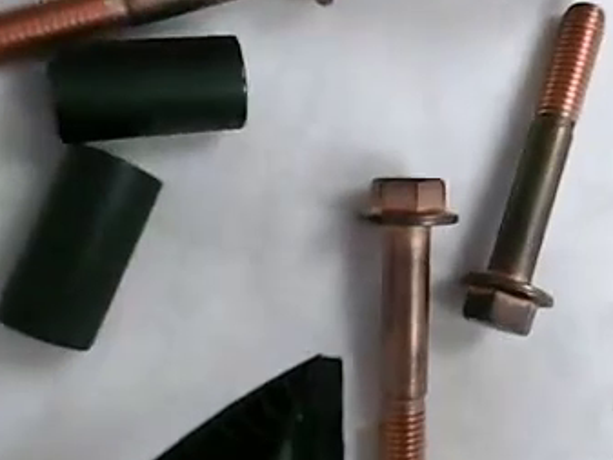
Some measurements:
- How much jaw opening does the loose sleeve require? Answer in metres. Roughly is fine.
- 0.02 meters
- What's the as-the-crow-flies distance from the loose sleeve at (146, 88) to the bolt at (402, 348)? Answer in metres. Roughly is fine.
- 0.07 meters
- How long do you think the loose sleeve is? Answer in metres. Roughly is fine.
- 0.03 meters
